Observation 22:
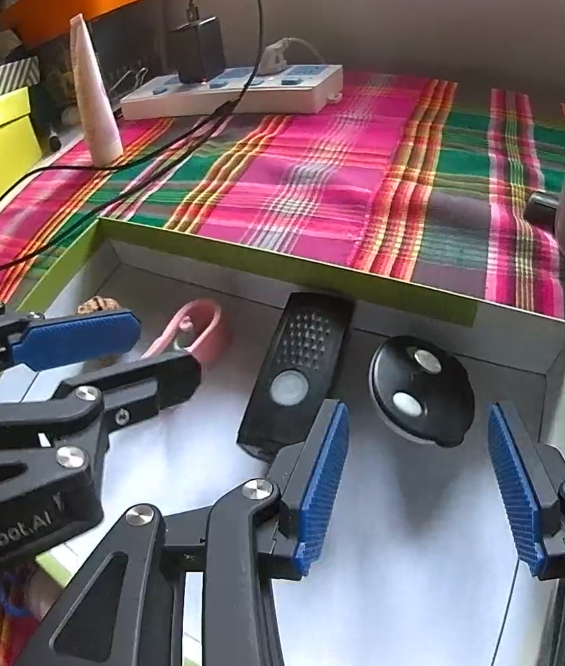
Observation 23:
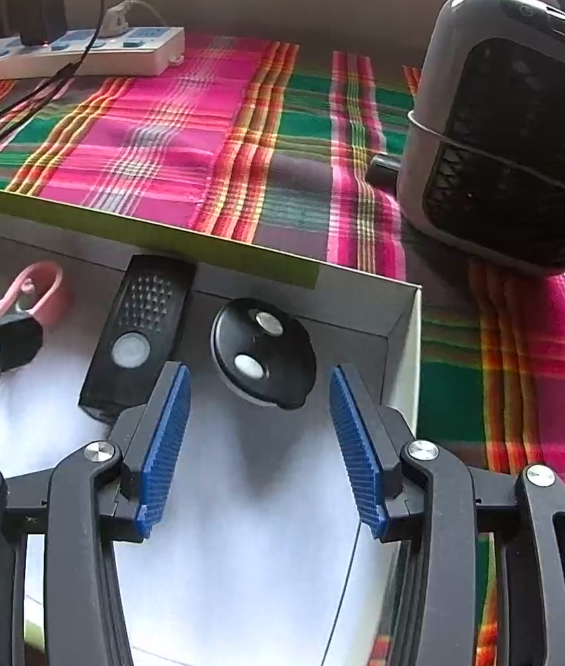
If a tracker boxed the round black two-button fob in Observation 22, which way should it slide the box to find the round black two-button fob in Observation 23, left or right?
Left
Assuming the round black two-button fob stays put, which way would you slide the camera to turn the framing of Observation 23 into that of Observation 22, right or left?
Left
